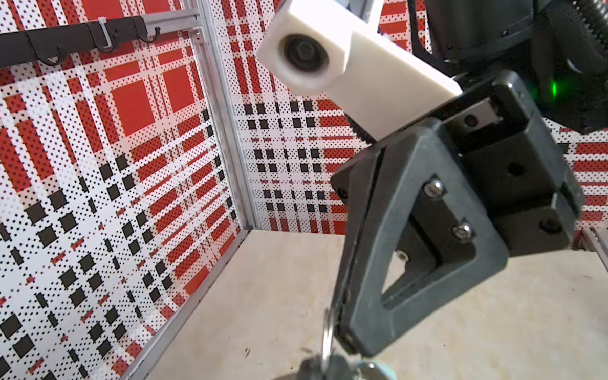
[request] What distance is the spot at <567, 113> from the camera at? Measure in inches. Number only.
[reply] 7.9
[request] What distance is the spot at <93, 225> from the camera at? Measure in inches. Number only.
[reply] 21.1
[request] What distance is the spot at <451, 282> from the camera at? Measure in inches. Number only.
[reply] 5.3
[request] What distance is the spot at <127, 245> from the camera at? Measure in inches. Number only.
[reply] 23.4
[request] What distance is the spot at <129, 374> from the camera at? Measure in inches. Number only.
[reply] 22.1
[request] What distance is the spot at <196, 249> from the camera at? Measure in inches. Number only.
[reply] 29.6
